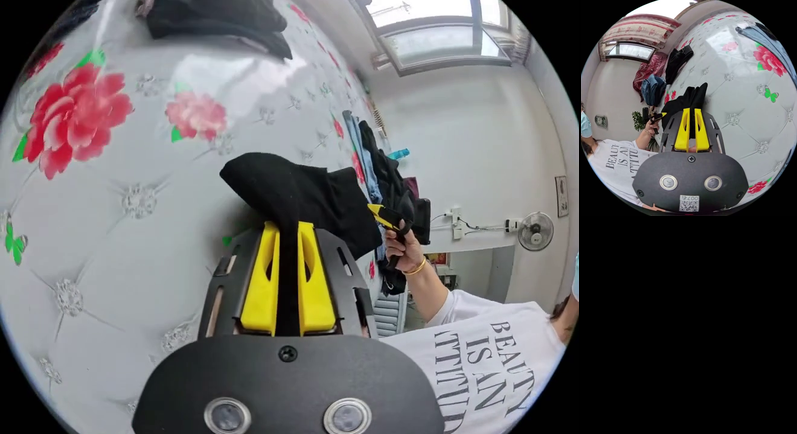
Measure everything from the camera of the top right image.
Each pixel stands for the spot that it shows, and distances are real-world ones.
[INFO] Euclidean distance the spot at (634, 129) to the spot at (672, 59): 1585 millimetres
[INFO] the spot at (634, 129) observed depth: 1076 millimetres
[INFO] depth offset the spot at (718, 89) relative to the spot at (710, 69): -28 millimetres
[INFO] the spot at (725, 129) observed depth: 146 millimetres
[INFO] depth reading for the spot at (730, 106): 145 millimetres
